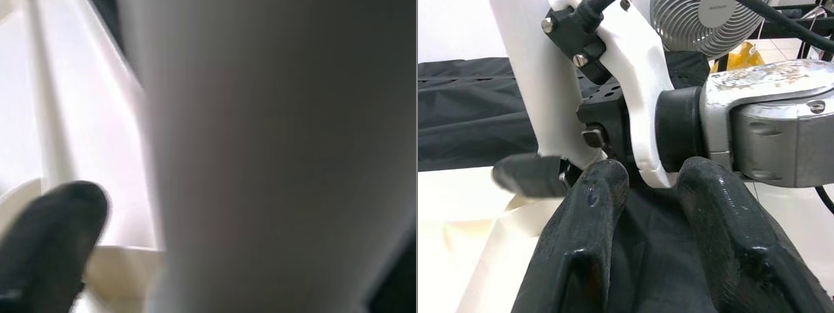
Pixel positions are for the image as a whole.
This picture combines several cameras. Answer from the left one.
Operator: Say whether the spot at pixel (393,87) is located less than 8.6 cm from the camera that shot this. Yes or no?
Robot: yes
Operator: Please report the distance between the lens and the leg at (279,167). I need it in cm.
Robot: About 5.1 cm from the camera.
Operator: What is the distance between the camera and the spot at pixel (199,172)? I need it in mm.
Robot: The camera is 50 mm from the spot at pixel (199,172).
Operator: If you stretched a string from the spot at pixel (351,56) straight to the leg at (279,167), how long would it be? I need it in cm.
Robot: Around 1.8 cm, point to point.
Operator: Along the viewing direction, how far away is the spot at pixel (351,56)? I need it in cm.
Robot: Its depth is about 3.9 cm.
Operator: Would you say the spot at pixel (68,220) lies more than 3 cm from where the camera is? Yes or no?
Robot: yes
